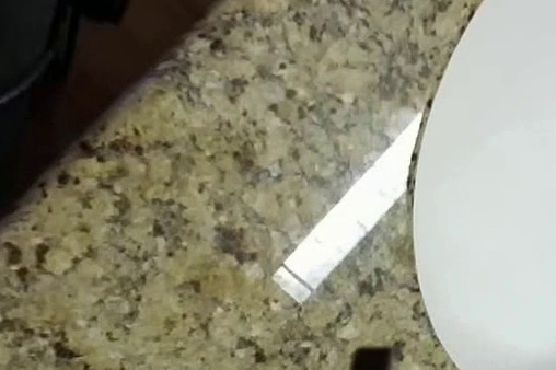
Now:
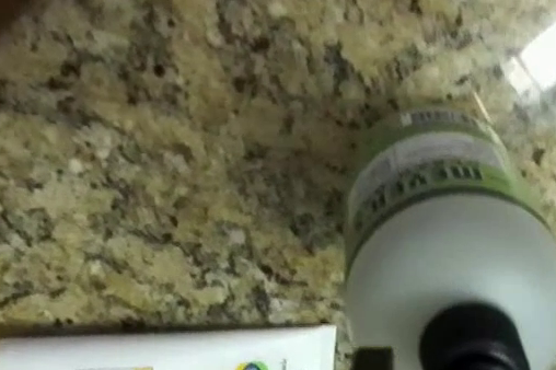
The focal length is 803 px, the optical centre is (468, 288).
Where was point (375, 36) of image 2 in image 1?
out of view
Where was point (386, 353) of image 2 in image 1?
on the gripper
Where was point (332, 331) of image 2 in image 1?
out of view
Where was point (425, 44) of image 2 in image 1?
out of view
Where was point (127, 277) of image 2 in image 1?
out of view
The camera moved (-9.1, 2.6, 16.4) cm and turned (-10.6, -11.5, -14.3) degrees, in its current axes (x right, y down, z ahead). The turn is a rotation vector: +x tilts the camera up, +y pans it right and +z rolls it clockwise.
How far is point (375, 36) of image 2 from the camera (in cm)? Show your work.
Match in image 1: out of view, so can't triangulate
Estimated depth: about 30.3 cm
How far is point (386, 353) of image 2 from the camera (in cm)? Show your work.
Match in image 1: it moves with the camera, so can't triangulate
Estimated depth: about 15.0 cm
